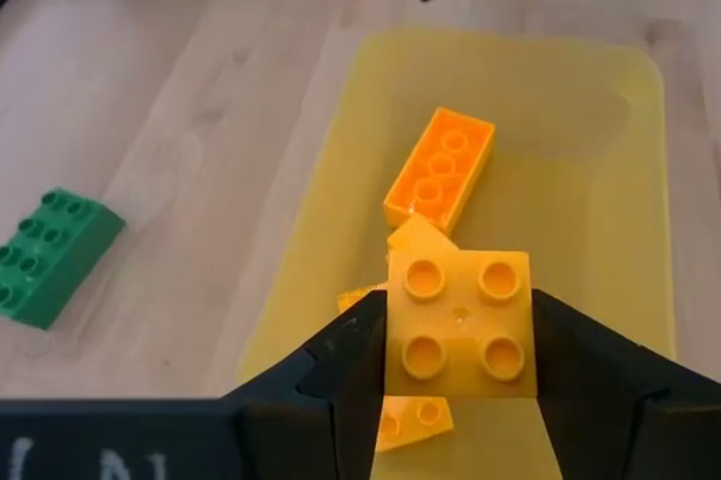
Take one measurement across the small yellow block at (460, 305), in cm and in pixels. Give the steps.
True size: about 3.1 cm
Opposite edges: (460, 250), (460, 395)
Size in pixels = 395 - 250 = 145 px
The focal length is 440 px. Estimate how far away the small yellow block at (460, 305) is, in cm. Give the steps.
Depth = focal length * true size / size in pixels = 440 * 3.1 / 145 = 9.4 cm
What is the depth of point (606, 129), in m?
0.203
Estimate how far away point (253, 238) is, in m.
0.222
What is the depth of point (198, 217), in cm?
23.0
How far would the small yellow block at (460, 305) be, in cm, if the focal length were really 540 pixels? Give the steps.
Depth = focal length * true size / size in pixels = 540 * 3.1 / 145 = 11.5 cm
